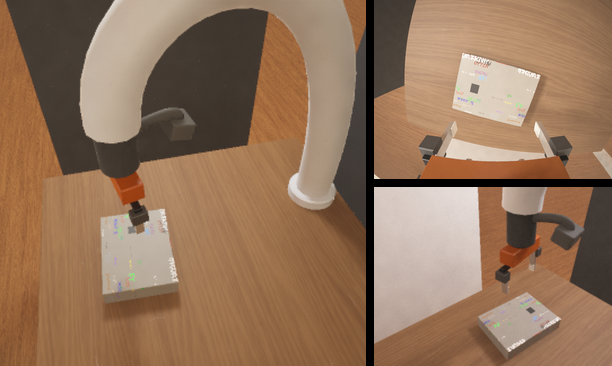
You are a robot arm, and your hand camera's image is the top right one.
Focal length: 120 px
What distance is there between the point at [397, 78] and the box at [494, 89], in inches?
Around 23.0 in, point to point.

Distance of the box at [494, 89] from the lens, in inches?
About 9.0 in from the camera.

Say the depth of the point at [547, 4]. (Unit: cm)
I'd say 20.1 cm.

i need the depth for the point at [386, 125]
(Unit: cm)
Roughly 124.8 cm.

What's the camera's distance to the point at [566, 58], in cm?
The depth is 23.1 cm.

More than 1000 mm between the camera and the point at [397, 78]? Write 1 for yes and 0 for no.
0

